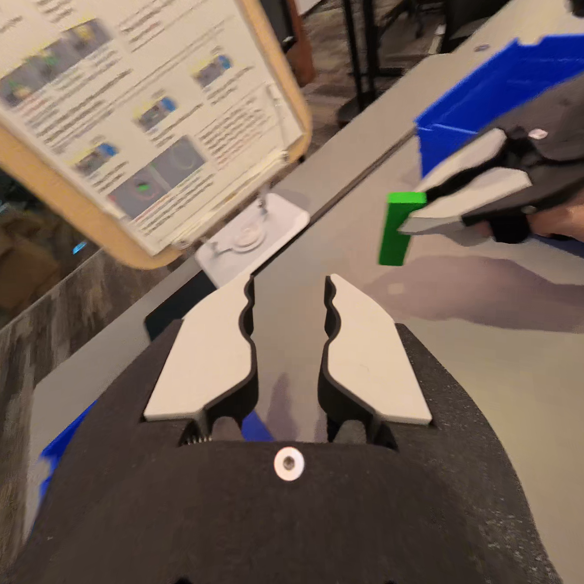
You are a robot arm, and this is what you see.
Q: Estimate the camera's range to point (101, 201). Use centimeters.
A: 29.6 cm.
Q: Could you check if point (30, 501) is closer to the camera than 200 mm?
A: No.
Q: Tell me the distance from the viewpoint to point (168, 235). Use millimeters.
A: 336 mm.
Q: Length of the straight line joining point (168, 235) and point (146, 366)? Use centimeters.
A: 30.7 cm.
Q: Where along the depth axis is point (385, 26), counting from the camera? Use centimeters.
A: 231.3 cm.
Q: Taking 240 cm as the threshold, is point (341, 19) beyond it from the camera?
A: Yes.
